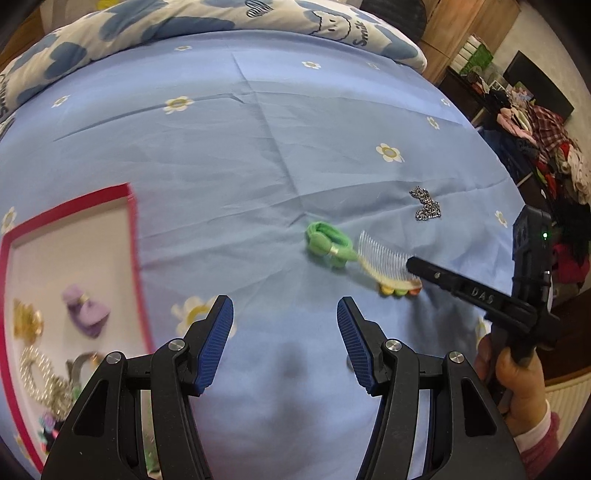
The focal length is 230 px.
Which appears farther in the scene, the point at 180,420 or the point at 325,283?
the point at 325,283

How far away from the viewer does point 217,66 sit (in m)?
0.337

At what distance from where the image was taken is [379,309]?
0.197 meters

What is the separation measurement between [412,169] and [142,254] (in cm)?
38.3

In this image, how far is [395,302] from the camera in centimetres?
20.4

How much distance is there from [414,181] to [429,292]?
0.175 metres

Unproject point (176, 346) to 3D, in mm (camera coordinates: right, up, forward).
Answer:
(-41, -39, 73)

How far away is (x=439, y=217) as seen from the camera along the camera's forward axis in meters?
0.279

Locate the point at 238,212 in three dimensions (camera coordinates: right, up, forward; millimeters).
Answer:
(-44, 29, 213)

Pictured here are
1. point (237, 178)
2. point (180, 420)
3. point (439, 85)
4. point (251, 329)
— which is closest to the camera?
point (180, 420)

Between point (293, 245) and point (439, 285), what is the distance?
0.483 feet

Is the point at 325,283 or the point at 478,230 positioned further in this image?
the point at 478,230

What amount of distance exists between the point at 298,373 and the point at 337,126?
32.8cm

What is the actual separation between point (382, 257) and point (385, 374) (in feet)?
0.570

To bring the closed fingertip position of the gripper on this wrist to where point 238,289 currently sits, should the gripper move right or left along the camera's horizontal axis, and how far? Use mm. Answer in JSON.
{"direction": "left", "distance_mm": 38}

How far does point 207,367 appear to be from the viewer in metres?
0.074

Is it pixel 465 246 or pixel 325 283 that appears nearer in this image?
pixel 325 283

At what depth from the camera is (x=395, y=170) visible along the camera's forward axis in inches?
11.73

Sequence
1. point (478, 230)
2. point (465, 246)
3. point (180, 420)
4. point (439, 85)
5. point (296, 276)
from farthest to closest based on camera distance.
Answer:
point (439, 85), point (478, 230), point (465, 246), point (296, 276), point (180, 420)

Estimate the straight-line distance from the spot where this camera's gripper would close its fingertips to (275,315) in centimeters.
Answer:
5.3

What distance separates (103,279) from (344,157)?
1.008 feet

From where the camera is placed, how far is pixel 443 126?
45.9cm

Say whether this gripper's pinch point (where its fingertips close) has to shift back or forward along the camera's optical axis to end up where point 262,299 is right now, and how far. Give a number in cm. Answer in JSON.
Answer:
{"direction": "forward", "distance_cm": 5.1}

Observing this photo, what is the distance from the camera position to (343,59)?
1.659ft

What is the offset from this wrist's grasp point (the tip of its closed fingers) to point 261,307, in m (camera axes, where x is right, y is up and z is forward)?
(-0.019, -0.017, 0.048)

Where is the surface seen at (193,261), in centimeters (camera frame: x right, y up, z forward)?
(-7.7, -1.6, 18.3)

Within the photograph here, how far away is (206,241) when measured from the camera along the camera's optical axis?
0.193 metres
